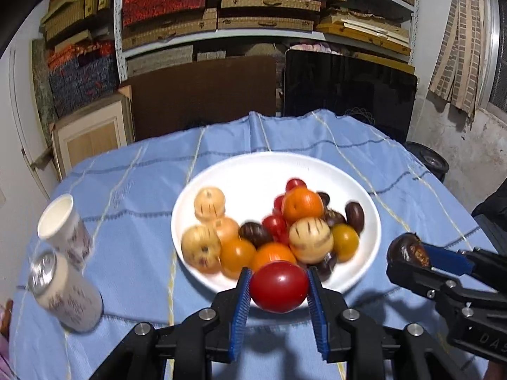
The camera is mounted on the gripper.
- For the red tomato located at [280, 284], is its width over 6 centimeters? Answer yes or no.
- no
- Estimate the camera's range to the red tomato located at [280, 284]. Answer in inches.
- 4.0 inches
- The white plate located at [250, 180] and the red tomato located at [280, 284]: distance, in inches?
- 9.9 inches
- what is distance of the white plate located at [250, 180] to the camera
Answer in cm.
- 33.2 centimeters
